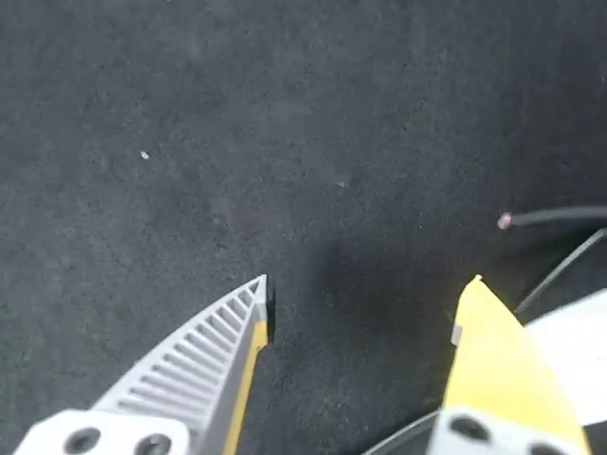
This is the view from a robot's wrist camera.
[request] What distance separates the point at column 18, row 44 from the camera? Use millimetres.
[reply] 146
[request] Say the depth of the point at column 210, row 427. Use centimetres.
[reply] 7.8
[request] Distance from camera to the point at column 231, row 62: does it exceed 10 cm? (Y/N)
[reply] Y
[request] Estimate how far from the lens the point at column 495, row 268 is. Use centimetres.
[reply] 14.5
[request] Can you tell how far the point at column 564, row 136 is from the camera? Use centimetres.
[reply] 14.1
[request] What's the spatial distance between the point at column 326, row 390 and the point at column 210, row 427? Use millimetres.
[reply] 80
